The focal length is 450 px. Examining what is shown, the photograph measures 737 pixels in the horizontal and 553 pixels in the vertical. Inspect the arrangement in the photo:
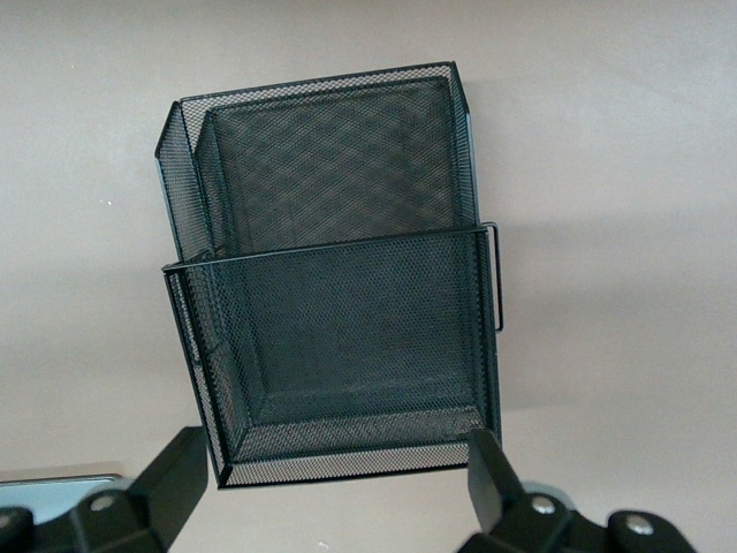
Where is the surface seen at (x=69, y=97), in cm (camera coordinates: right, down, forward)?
(-31.0, -18.6, 45.3)

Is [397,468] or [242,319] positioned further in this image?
[242,319]

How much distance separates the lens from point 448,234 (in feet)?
1.09

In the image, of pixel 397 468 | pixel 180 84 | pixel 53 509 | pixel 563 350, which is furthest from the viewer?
pixel 53 509

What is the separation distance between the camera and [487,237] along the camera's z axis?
12.90 inches

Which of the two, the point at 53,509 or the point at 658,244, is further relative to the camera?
the point at 53,509

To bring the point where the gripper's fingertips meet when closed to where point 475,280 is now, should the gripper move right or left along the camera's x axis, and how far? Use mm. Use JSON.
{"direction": "right", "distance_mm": 98}

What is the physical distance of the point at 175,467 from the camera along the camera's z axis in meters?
0.12

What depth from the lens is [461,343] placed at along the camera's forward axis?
50.1cm

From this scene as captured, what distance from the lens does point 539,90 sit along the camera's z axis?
0.44 m

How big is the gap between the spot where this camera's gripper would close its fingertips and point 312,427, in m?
0.30

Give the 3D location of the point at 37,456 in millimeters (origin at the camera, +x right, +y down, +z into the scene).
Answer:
(-419, 224, 553)

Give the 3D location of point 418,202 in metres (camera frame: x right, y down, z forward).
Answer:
(0.050, -0.080, 0.470)

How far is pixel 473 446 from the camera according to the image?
14.0cm

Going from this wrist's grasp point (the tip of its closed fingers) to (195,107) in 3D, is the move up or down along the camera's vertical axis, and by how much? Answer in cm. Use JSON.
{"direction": "up", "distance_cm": 21.2}

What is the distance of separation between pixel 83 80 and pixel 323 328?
356mm

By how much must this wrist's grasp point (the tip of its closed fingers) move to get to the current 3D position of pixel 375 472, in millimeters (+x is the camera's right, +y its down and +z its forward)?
(15, 103, 207)

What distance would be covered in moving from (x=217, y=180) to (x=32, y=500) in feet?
1.58

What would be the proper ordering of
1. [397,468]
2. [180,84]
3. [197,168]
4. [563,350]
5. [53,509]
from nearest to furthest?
[397,468], [197,168], [180,84], [563,350], [53,509]

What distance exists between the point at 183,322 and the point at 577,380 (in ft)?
1.40

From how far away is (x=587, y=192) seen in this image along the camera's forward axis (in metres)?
0.46

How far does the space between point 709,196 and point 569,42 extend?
218 millimetres

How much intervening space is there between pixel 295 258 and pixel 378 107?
0.18 metres

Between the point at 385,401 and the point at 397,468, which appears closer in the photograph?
the point at 397,468

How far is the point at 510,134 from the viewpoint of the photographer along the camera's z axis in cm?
45.1

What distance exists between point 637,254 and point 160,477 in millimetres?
501

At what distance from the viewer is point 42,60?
0.45m
